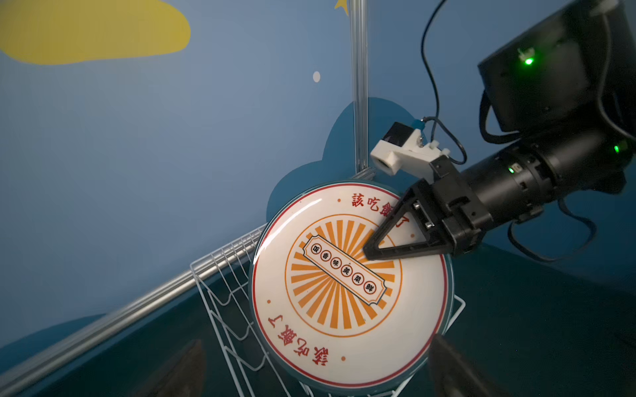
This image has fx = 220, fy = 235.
Can you tell how far the spot at [82, 17] is from the camera? Reply in plain English. Looks like 33 centimetres.
If I drew a straight line from the spot at [245, 102] to the spot at [557, 233], how long would it be? Reply in plain English. Roughly 76 centimetres.
Depth estimate for the spot at [166, 317], please. Reply in plain English. Close to 53 centimetres.
closest to cam between the spot at [74, 375] and the spot at [53, 137]? Reply in plain English. That's the spot at [53, 137].
Identify the one closer to the camera: the spot at [245, 102] or the spot at [62, 145]. Reply in plain English. Pretty sure it's the spot at [62, 145].
What's the range from the camera to the spot at [557, 233]? Reply in plain English. It's 50 centimetres away.
